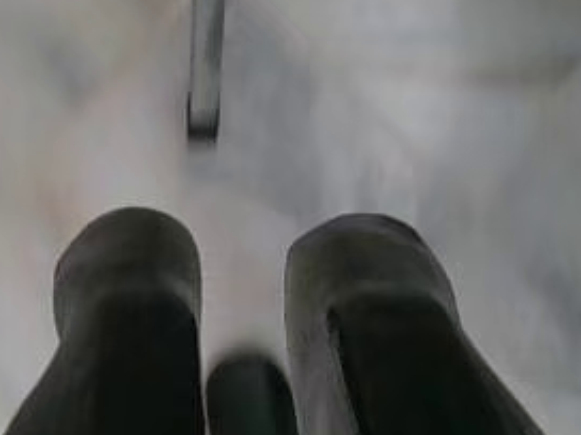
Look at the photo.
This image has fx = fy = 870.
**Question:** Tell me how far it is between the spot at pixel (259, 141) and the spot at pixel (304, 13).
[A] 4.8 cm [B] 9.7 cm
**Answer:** [B]

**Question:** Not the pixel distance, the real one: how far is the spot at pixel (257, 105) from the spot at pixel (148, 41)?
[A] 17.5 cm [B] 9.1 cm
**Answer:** [B]

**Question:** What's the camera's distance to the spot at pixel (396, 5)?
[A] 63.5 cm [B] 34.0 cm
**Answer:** [A]

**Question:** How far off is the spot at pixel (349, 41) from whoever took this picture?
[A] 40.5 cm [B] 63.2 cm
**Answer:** [B]

